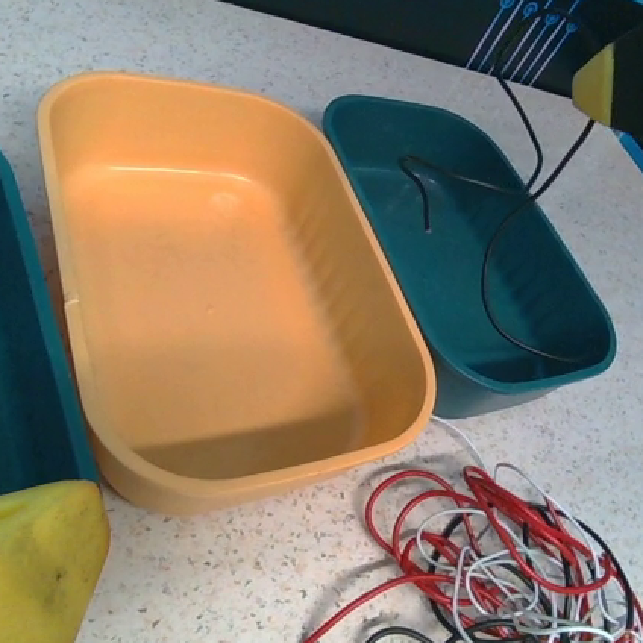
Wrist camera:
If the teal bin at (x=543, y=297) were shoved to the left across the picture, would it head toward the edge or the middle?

The middle.

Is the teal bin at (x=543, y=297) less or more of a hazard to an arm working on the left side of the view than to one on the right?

Less.

